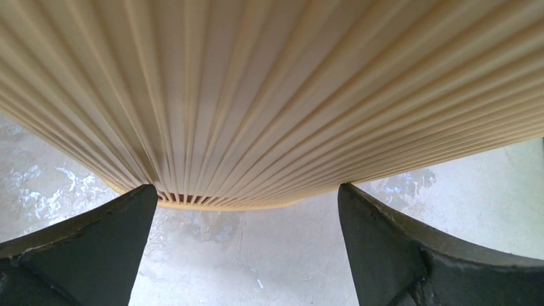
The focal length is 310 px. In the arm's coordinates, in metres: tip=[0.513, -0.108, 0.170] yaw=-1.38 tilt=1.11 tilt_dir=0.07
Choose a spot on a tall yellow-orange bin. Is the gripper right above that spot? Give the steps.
Tall yellow-orange bin: pixel (256, 68)
Going straight down, the gripper lands at: (217, 201)
Gap right in the image ≈ -0.017 m (measured in the arm's xy plane; from this camera angle, the point appears right of the landing spot)
Gap up in the image ≈ 0.012 m
Image right, in the arm's axes = (cos(yaw), sin(yaw)) = (cos(-1.38), sin(-1.38)) = (0.190, -0.982)
Image up, in the arm's axes = (-sin(yaw), cos(yaw)) = (0.982, 0.190)
Move = gap right * image right + gap up * image up = -0.017 * (0.190, -0.982) + 0.012 * (0.982, 0.190) = (0.009, 0.019) m
New position = tip + move = (0.513, -0.108) + (0.009, 0.019) = (0.522, -0.089) m
Distance to move = sqrt(0.009^2 + 0.019^2) = 0.021 m
Lined up (within 0.02 m)? 0.021 >= 0.02, so no
